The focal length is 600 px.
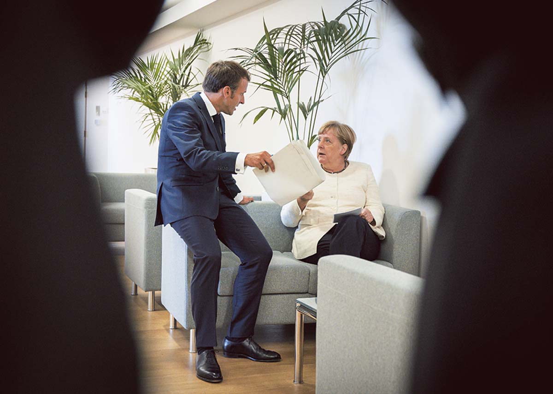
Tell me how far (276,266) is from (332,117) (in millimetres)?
1517

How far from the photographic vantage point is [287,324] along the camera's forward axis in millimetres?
3166

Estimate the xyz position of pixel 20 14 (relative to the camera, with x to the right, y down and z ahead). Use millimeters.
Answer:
(-93, -66, 218)

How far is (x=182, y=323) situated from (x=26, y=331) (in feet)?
8.84

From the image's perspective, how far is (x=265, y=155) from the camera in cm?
226

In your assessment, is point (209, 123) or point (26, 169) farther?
point (209, 123)

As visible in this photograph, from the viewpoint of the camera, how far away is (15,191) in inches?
8.8

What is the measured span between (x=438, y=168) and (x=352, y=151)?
3.56 metres

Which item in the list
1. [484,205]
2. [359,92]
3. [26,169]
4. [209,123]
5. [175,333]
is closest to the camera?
[26,169]

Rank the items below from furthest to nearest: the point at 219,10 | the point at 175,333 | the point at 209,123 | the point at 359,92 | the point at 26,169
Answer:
1. the point at 219,10
2. the point at 359,92
3. the point at 175,333
4. the point at 209,123
5. the point at 26,169

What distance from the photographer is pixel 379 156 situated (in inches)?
140

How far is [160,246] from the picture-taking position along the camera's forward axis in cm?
347

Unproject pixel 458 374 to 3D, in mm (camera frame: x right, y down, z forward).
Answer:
(90, 88, 299)

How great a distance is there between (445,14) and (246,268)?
253 cm

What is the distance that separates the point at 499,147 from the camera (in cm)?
29

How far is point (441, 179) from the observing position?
0.30 meters

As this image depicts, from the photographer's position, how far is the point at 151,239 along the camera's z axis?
3447mm

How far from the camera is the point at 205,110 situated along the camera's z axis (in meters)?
2.64

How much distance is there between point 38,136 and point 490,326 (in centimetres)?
22

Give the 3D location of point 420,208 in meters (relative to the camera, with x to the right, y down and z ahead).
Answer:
(0.10, 0.01, 0.40)

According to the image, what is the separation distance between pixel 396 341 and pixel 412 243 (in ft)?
6.70

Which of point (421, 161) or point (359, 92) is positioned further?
point (359, 92)

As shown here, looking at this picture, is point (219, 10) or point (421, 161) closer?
point (421, 161)
